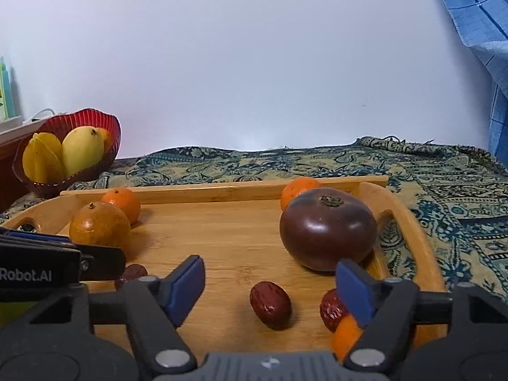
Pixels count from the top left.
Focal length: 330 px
In the image, should the small orange located at <345, 335> move up or down to reach the big dark purple fruit located at <327, 228>?
(A) up
(B) down
-> (A)
In this wrist-camera image, is the big dark purple fruit located at <327, 228> farther from the camera than the small orange located at <345, 335> or closer to it?
(A) closer
(B) farther
-> (B)
which way would the small orange located at <345, 335> have to go, left or right, to be in the middle of the frame horizontally?
(A) right
(B) left
-> (B)
is the big dark purple fruit located at <327, 228> less than 0.041 m across
(A) Yes
(B) No
-> (B)
